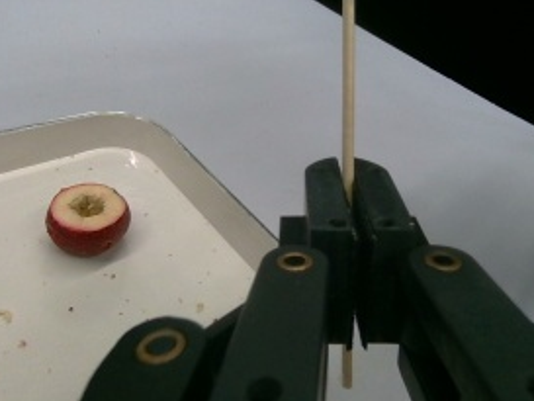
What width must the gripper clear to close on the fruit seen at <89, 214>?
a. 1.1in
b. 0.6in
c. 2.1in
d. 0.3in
a

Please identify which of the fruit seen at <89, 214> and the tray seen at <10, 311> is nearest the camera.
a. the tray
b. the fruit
a

